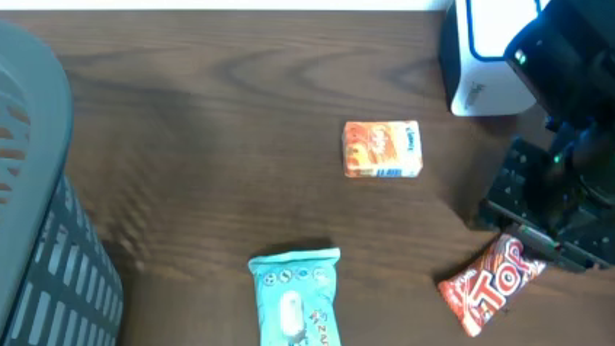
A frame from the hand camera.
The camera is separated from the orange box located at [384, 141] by 18.7 inches.
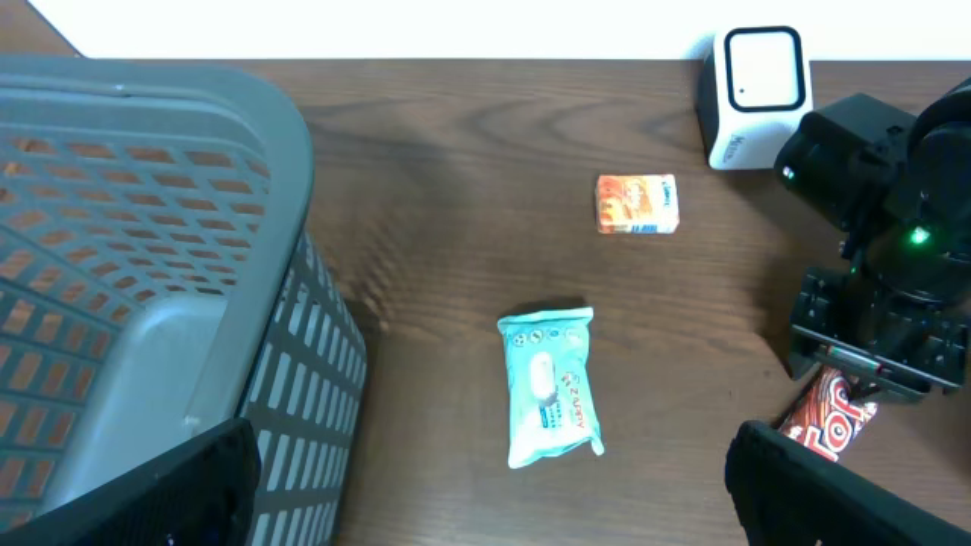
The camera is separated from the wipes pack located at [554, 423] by 15.4 inches.
